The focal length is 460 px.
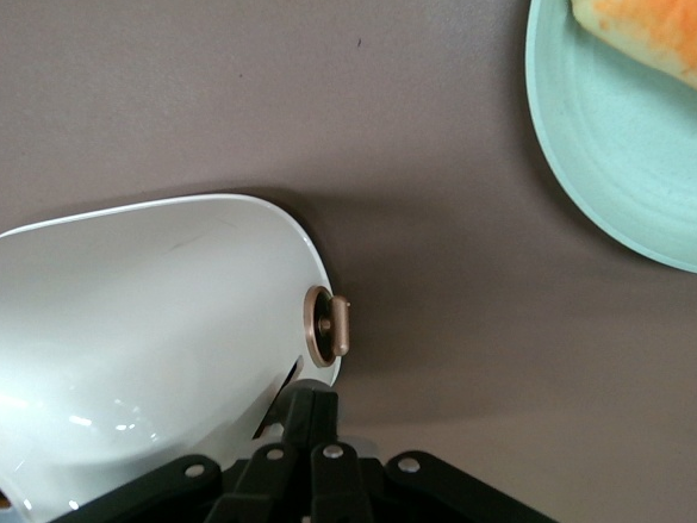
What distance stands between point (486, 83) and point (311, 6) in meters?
0.088

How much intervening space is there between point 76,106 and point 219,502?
0.807ft

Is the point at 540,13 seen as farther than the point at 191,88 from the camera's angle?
No

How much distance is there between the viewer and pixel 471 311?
25.1cm

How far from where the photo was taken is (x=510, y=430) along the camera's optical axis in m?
0.275

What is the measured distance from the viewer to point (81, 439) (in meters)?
0.114

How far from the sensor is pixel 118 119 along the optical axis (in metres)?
0.250

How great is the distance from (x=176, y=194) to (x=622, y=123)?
22.6cm

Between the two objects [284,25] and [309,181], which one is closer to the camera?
[284,25]

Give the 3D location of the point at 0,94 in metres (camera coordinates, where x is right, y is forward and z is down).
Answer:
(-0.197, 0.259, -0.094)

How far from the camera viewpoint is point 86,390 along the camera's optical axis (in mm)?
116

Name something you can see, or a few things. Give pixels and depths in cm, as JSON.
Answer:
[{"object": "toaster button", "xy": [341, 325], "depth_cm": 22.3}]

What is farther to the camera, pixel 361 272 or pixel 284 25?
pixel 361 272

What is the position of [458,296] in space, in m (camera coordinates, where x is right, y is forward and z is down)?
(0.059, 0.249, 0.019)

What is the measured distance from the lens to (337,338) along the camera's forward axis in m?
0.221

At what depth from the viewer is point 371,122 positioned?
225mm

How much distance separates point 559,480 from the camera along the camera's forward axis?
28.1cm

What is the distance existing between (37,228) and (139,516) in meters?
0.218
